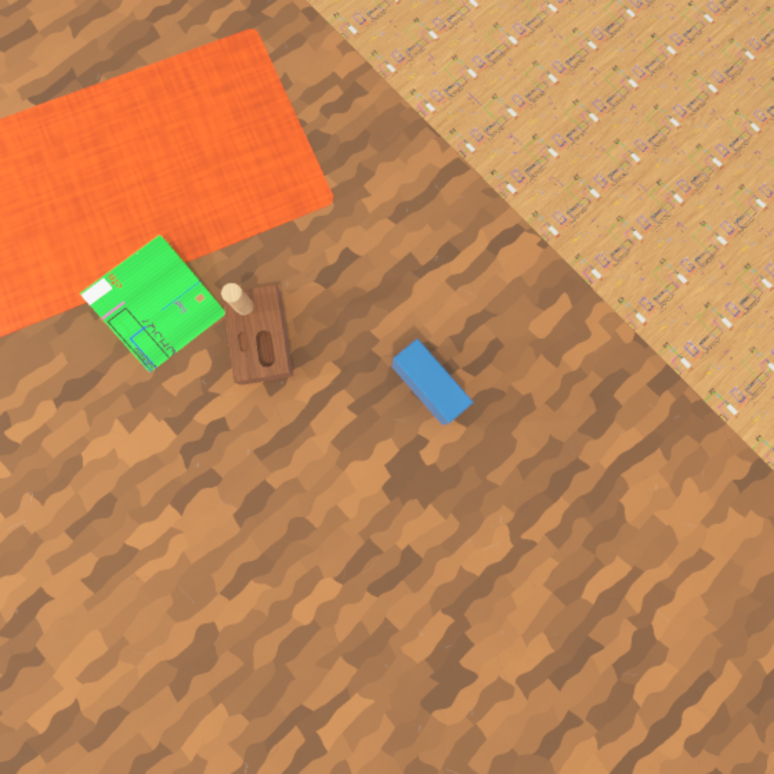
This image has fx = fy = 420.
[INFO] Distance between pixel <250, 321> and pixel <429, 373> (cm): 17 centimeters
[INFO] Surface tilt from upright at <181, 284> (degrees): 80 deg
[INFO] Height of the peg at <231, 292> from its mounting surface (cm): 4 centimeters
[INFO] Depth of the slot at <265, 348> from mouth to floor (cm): 1 centimeter
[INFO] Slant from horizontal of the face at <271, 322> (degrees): 1 deg
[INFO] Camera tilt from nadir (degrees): 8 deg
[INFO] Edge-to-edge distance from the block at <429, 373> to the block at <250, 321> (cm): 10 centimeters
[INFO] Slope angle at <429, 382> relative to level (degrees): 1 deg
